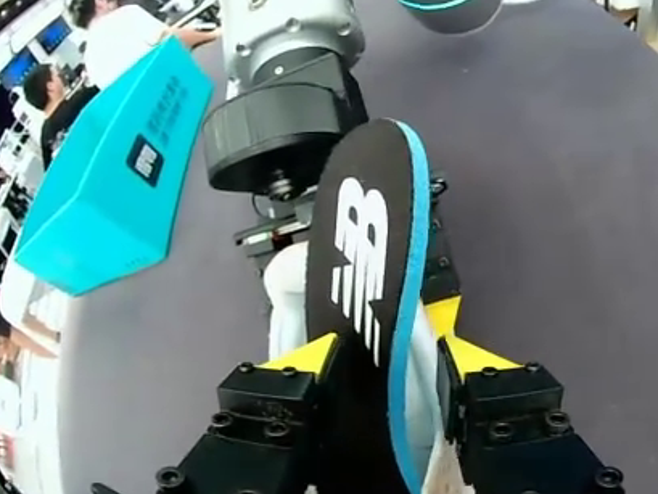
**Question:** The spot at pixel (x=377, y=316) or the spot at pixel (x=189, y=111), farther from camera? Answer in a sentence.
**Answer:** Comparing how far the spot at pixel (x=377, y=316) and the spot at pixel (x=189, y=111) are from the camera, the farther is the spot at pixel (x=189, y=111).

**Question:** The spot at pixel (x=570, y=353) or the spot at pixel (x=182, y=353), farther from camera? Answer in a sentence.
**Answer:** Comparing how far the spot at pixel (x=570, y=353) and the spot at pixel (x=182, y=353) are from the camera, the farther is the spot at pixel (x=182, y=353).

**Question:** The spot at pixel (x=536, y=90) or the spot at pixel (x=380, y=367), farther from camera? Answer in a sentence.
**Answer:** Comparing how far the spot at pixel (x=536, y=90) and the spot at pixel (x=380, y=367) are from the camera, the farther is the spot at pixel (x=536, y=90).

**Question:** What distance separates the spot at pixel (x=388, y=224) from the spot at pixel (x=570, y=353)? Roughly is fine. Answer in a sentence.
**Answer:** Taking depth into account, the spot at pixel (x=388, y=224) and the spot at pixel (x=570, y=353) are 17 centimetres apart.

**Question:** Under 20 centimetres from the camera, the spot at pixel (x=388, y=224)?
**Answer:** yes

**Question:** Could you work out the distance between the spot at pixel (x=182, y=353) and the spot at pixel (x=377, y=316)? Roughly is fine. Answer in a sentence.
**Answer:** The actual distance between the spot at pixel (x=182, y=353) and the spot at pixel (x=377, y=316) is close to 28 centimetres.

